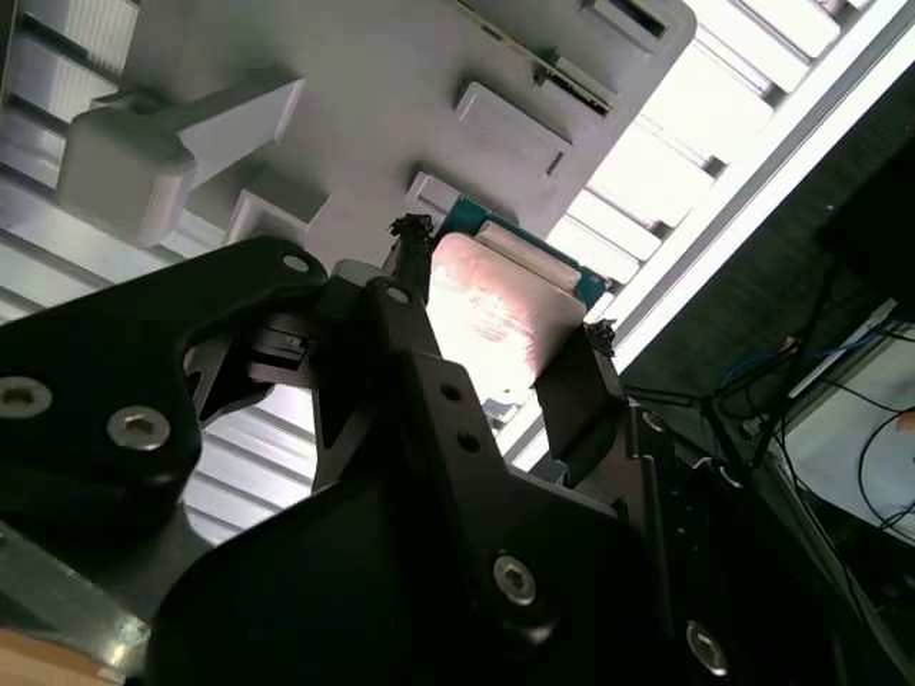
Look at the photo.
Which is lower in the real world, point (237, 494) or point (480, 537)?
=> Point (237, 494).
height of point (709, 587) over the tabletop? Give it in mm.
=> 242 millimeters.
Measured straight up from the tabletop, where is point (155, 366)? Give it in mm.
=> 230 millimeters.
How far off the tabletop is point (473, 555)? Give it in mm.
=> 249 millimeters.
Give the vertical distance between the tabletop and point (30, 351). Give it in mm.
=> 235 millimeters.
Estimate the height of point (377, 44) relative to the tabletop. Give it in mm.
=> 0 millimeters.
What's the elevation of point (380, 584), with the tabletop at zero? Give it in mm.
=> 250 millimeters.
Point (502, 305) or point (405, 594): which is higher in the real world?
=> Point (405, 594).
